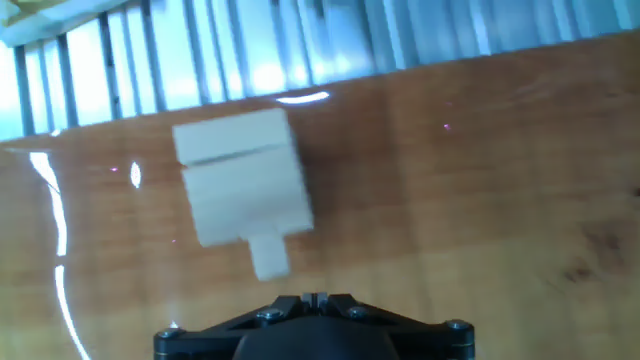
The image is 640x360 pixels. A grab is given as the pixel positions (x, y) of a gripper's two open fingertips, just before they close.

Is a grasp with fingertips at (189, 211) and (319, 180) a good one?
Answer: Yes

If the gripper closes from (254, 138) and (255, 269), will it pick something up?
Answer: No

